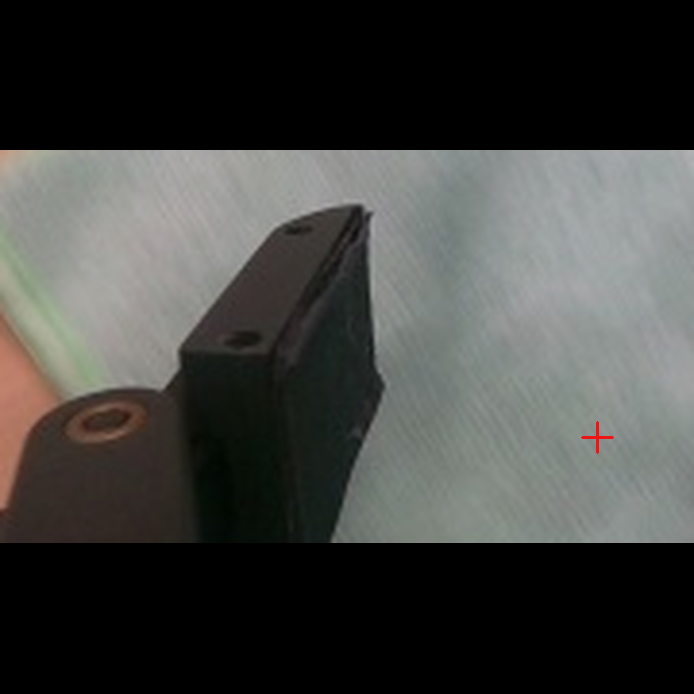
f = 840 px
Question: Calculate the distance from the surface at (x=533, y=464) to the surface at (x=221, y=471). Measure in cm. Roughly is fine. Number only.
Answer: 6

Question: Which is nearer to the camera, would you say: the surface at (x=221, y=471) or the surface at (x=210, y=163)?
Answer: surface at (x=221, y=471)

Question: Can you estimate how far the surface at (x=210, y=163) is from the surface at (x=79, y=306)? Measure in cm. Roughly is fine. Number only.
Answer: 3

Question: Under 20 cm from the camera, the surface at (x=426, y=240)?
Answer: yes

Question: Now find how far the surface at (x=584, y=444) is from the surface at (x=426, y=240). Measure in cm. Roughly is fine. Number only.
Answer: 4

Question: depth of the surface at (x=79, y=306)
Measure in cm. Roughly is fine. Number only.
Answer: 14

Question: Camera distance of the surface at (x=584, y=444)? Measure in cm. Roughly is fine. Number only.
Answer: 12

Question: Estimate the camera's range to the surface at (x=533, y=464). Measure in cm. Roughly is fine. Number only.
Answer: 12

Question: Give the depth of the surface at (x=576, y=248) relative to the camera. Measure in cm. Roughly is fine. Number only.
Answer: 13

